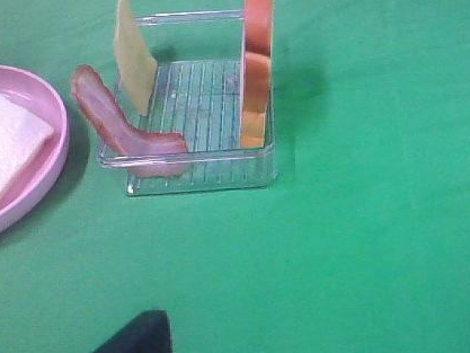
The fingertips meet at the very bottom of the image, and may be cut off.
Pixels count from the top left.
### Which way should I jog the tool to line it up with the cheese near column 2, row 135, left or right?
left

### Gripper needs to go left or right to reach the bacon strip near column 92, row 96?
left

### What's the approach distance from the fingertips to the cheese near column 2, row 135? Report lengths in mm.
359 millimeters

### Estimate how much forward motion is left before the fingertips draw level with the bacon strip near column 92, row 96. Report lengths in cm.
32.2 centimeters

